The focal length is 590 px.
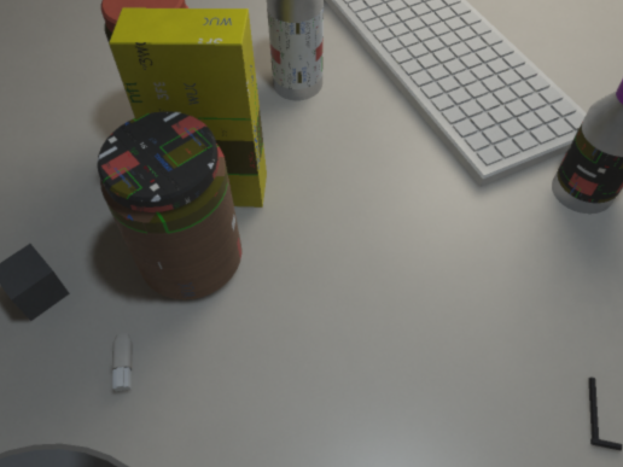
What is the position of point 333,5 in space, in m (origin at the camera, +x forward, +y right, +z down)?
(0.677, 0.024, -0.258)

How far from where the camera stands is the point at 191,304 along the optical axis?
1.541 ft

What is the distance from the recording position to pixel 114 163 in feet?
1.256

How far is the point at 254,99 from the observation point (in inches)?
17.56

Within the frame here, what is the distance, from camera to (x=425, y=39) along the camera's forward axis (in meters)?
0.627

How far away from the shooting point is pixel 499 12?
677mm

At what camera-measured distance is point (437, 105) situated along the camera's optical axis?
1.872 ft

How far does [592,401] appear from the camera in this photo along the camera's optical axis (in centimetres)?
42.0

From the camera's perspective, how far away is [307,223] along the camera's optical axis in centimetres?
51.4

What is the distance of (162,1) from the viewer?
0.444 meters

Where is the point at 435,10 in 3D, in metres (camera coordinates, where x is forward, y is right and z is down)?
(0.656, 0.133, -0.242)

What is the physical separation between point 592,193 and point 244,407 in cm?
32.8

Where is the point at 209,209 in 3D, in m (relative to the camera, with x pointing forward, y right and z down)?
(0.395, -0.069, -0.016)
